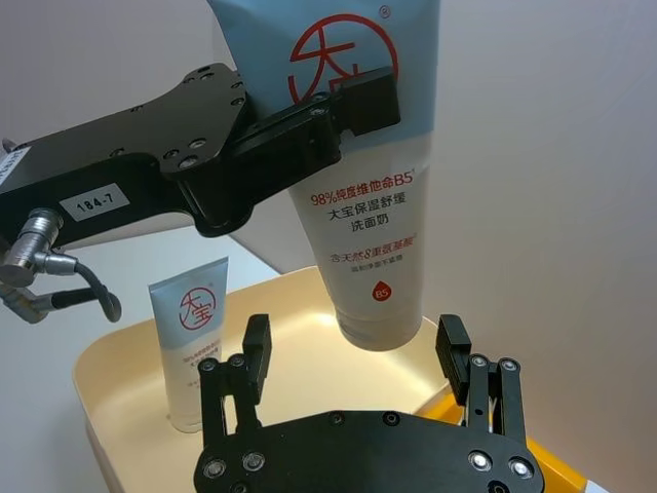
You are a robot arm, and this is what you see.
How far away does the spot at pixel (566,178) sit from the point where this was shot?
34.7cm

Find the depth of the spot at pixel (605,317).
34.7cm

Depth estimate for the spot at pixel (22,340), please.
48.1cm

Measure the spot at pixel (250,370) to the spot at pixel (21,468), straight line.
35.5cm

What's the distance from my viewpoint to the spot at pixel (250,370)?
14.8cm

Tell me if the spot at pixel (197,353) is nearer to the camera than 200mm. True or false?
False

